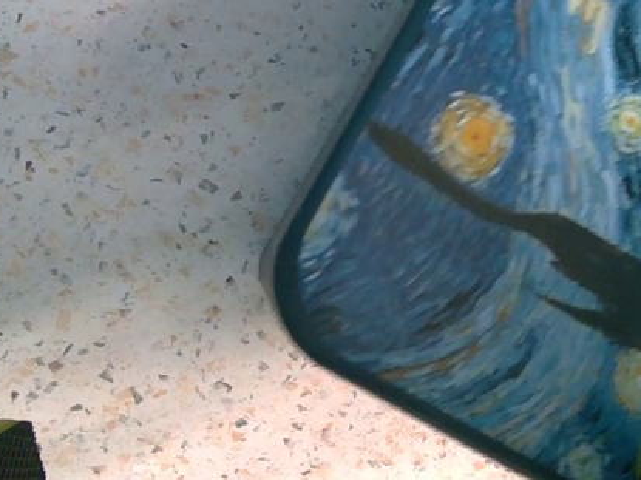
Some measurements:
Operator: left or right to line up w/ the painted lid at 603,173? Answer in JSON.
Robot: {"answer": "right"}
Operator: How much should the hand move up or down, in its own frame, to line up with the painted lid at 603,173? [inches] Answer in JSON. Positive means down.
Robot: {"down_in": -1.4}
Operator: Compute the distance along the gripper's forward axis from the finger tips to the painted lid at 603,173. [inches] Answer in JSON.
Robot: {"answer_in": 1.2}
